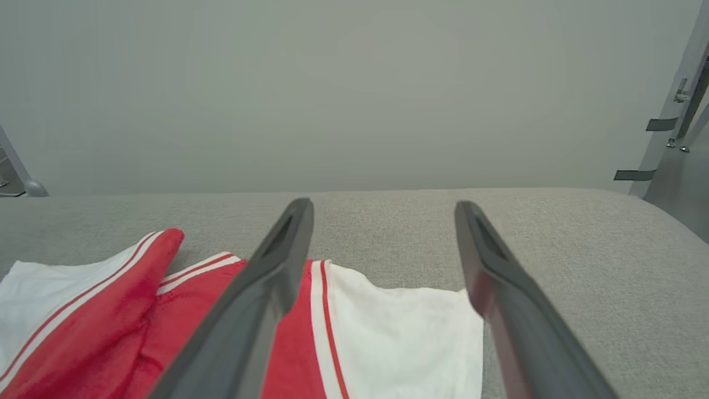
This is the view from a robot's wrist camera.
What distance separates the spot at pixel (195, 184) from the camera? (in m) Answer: 0.655m
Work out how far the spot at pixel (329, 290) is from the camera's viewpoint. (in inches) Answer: 10.7in
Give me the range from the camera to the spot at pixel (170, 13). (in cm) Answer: 48.9cm
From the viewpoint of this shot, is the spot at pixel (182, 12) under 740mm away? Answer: Yes
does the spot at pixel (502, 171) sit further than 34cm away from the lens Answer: Yes
